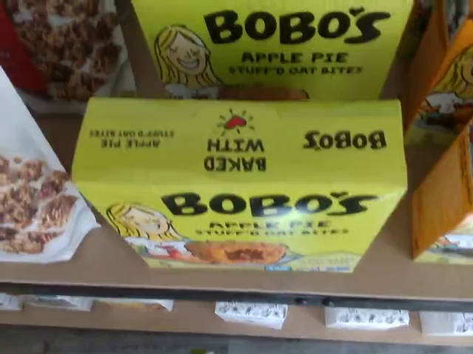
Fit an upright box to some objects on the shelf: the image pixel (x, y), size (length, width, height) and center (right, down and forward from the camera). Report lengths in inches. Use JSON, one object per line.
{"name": "yellow-green snack box", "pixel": [295, 186], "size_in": [5.9, 2.3, 6.0], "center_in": [0.2, 0.7, 10.9]}

